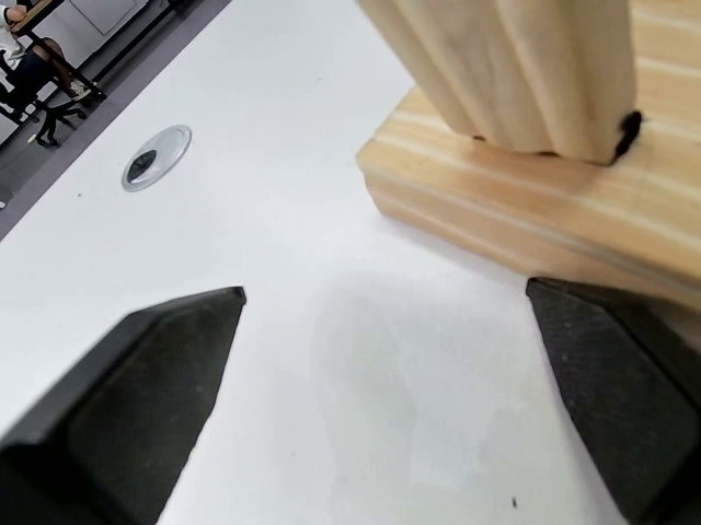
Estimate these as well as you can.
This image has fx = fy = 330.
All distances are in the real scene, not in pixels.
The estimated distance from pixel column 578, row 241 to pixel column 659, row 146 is 2.8 cm.
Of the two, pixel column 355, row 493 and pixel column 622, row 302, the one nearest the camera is pixel column 622, row 302.
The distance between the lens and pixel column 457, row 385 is 9.8 cm.
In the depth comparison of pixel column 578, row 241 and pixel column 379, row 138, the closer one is pixel column 578, row 241.
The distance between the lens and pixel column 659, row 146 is 7.5 cm.
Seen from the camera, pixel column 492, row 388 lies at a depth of 9.4 cm.
